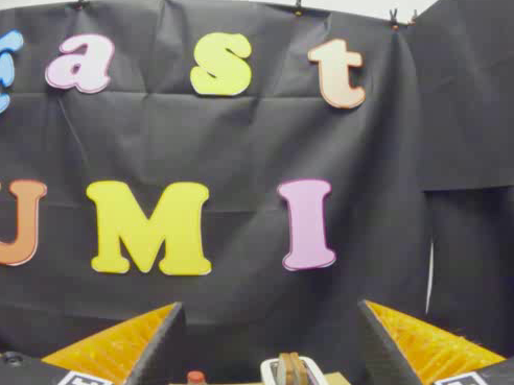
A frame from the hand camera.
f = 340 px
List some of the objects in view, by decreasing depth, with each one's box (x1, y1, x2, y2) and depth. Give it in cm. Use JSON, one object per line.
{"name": "orange letter", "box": [307, 39, 366, 110], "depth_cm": 111.7}
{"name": "yellow letter", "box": [190, 32, 252, 96], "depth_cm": 104.6}
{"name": "purple letter", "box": [278, 179, 336, 270], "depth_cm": 97.9}
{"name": "purple letter", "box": [45, 34, 115, 94], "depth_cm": 93.6}
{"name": "yellow letter", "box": [87, 181, 211, 275], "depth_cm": 90.3}

